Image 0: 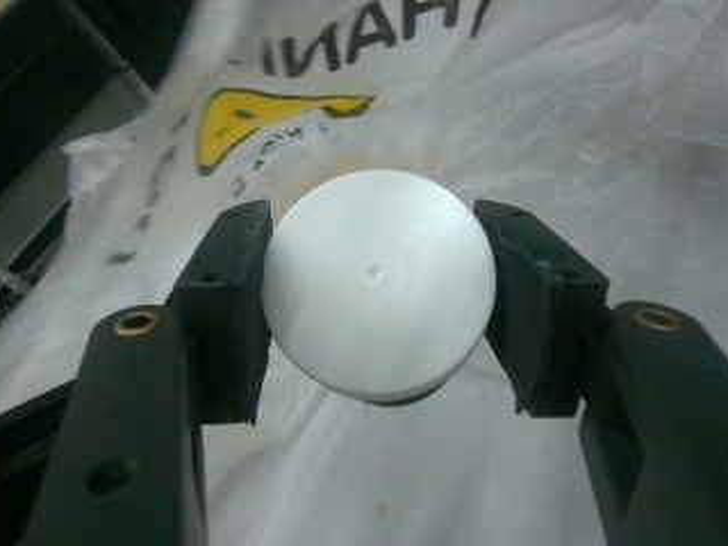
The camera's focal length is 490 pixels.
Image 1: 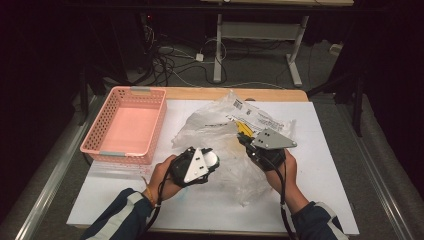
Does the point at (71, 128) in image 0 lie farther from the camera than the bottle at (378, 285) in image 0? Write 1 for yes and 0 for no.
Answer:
1
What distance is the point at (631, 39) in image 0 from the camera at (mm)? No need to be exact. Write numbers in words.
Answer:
two hundred eighty-three millimetres
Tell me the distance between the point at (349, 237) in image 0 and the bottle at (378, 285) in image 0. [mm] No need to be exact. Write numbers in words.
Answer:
eleven millimetres
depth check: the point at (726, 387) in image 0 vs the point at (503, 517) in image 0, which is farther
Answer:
the point at (503, 517) in image 0
